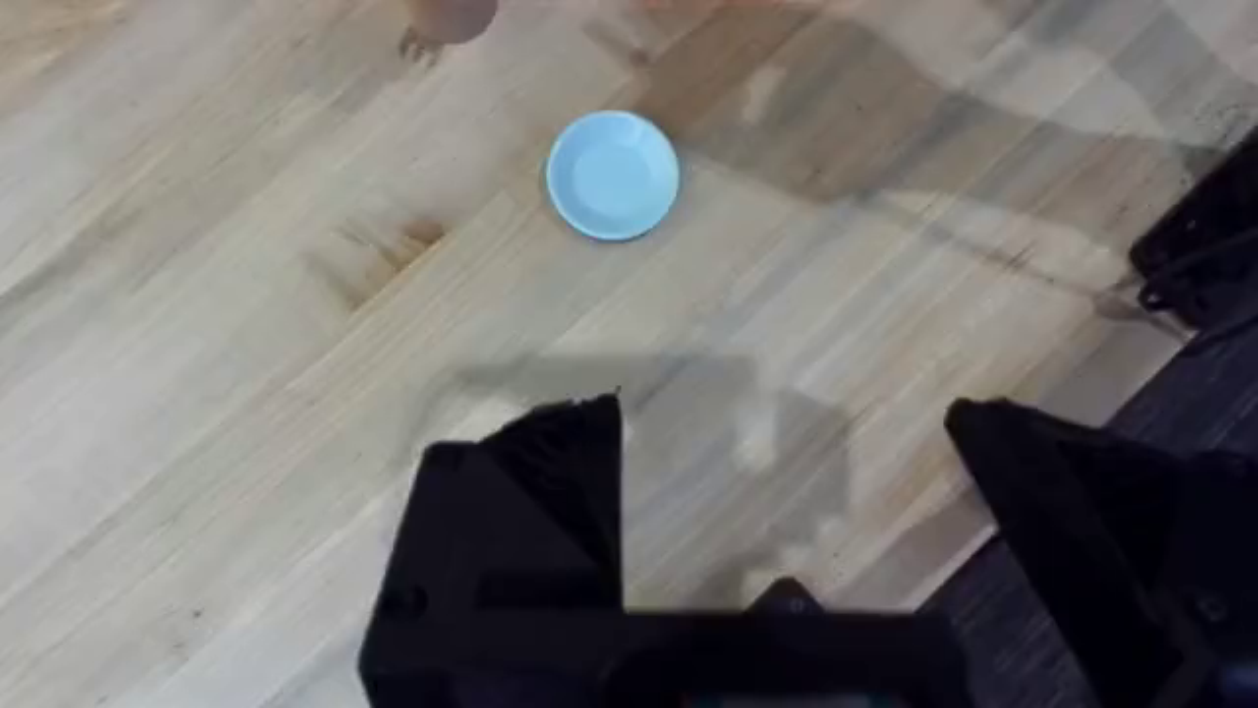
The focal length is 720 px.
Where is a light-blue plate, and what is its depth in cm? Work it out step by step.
Position in the image: (614, 174)
Edge pixels: (543, 176), (679, 176)
Apparent span = 679 - 543 = 136 px
Physical span ≈ 8.1 cm
Distance = focal length × physical span / apparent span = 720 × 8.1 / 136 = 42.9 cm
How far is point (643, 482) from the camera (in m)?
0.428
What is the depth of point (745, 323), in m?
0.439
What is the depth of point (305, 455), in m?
0.416
